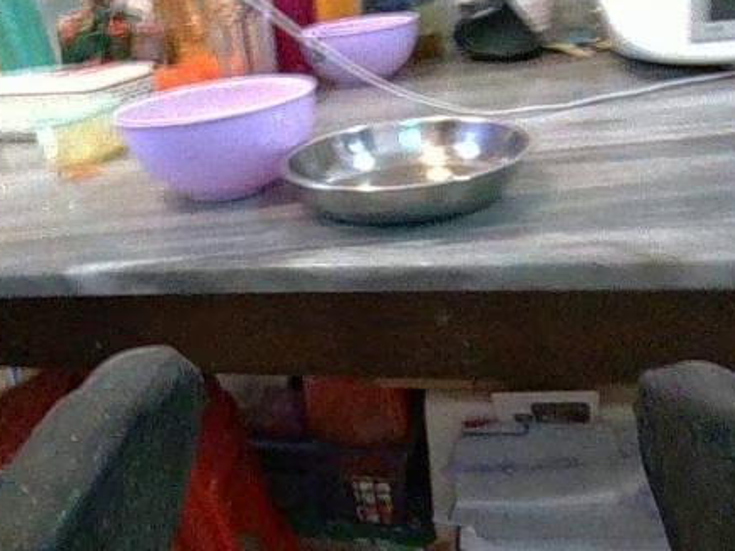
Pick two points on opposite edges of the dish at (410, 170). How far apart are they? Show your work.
True size ≈ 13.4 cm
Edge pixels: (286, 181), (520, 161)
Size in the image = √((520 - 286)² + (181 - 161)²) = 235 px
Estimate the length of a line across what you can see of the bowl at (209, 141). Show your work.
True size ≈ 12.3 cm
Edge pixels: (130, 155), (314, 124)
Size in the image = √((314 - 130)² + (155 - 124)²) = 187 px
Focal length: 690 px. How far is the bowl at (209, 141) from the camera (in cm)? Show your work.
Depth = focal length × true size / size in the image = 690 × 12.3 / 187 = 45.4 cm
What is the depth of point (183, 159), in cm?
44.1
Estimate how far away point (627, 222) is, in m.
0.361
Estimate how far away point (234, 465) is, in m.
0.746
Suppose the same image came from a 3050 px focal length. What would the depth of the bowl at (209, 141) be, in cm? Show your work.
Depth = focal length × true size / size in the image = 3050 × 12.3 / 187 = 200.6 cm
